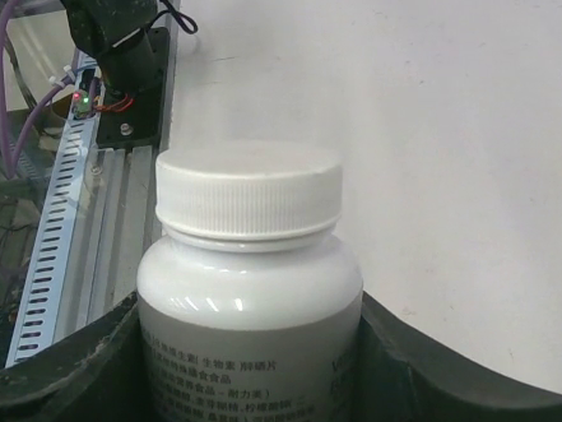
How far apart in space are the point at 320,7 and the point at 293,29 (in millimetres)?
55

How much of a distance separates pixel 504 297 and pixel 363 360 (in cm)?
32.0

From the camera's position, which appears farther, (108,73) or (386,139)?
(108,73)

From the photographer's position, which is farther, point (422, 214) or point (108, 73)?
point (108, 73)

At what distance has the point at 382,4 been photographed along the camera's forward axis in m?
0.629

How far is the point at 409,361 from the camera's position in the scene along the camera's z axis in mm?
85

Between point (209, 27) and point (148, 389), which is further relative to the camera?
point (209, 27)

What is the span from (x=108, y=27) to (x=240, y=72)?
16.1 cm

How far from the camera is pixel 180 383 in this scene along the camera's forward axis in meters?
0.095

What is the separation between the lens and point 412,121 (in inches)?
19.93

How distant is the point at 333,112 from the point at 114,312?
44.1cm

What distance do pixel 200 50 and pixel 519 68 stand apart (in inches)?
14.15

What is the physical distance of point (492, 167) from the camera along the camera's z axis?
46.3 cm

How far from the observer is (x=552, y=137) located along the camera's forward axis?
0.478 metres

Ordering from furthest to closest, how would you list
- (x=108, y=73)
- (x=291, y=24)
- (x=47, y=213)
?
(x=291, y=24) > (x=108, y=73) > (x=47, y=213)

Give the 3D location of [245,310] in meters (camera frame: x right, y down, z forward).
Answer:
(-0.006, 0.018, 0.089)

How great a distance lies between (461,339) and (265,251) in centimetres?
32.4

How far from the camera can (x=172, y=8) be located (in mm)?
598

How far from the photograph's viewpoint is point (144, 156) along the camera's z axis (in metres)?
0.518

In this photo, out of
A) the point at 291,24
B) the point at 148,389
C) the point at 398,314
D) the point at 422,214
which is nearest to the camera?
the point at 148,389

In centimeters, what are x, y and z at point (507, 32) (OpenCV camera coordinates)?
(25.3, -19.9, 57.3)

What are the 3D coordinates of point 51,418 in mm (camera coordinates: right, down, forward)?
(-31, 28, 63)

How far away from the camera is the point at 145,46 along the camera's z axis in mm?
537
